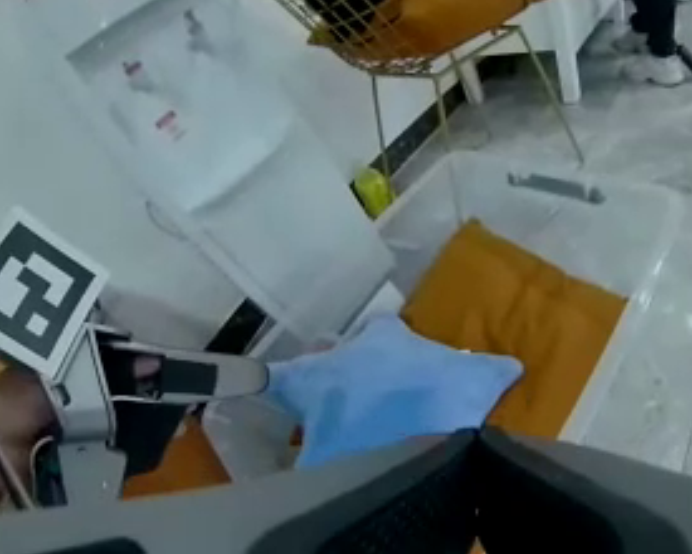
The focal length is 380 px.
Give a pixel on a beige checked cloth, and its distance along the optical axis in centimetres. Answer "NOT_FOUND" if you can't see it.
NOT_FOUND
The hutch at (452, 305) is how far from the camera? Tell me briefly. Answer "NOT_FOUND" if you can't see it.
NOT_FOUND
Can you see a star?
yes
